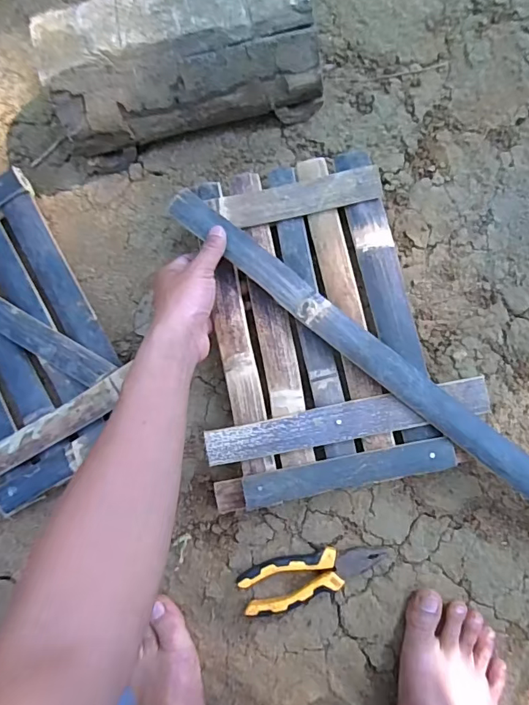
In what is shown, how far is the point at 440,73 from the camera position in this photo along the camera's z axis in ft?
1.780

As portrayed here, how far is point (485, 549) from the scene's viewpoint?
461mm

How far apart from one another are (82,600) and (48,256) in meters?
0.406

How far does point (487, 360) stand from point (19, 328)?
0.522 meters

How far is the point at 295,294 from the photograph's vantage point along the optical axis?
18.47 inches

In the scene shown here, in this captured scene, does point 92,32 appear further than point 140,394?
Yes

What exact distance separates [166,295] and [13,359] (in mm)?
237

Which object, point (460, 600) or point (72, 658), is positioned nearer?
point (72, 658)

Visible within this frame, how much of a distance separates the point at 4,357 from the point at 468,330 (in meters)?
0.522

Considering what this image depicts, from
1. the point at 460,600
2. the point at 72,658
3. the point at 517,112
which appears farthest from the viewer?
the point at 517,112

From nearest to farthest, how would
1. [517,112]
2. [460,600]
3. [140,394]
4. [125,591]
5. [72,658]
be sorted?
[72,658] → [125,591] → [140,394] → [460,600] → [517,112]

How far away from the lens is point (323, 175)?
51.2cm

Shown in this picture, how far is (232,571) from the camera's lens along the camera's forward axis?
49.2 centimetres

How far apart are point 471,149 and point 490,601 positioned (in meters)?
0.491

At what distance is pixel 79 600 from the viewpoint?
0.279 m

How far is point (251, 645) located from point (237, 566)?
86mm

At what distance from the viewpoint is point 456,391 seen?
0.452 metres

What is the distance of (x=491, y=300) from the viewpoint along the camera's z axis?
0.502 meters

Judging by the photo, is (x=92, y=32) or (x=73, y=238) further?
(x=73, y=238)

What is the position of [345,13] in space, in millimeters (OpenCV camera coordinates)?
(99, -411, 575)

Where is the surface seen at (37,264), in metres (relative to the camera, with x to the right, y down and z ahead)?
(-0.261, -0.101, 0.559)

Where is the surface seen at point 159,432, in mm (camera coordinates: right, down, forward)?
(-81, 63, 369)

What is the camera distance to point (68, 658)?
0.258 meters
